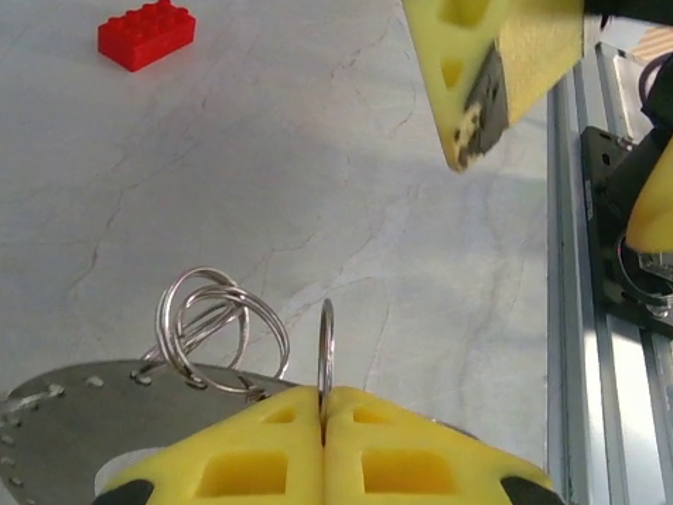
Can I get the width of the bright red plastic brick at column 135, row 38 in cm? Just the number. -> 3.5
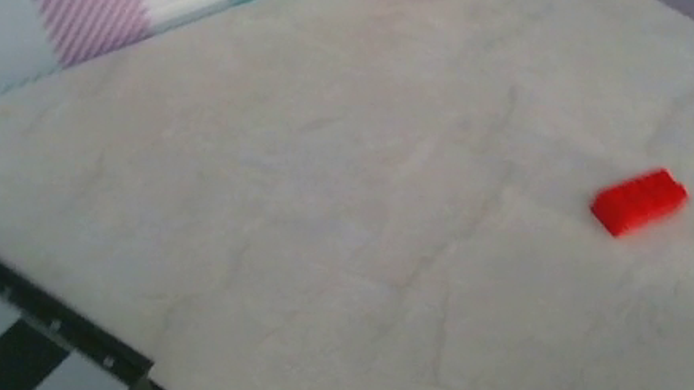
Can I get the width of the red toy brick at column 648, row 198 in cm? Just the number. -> 3.3
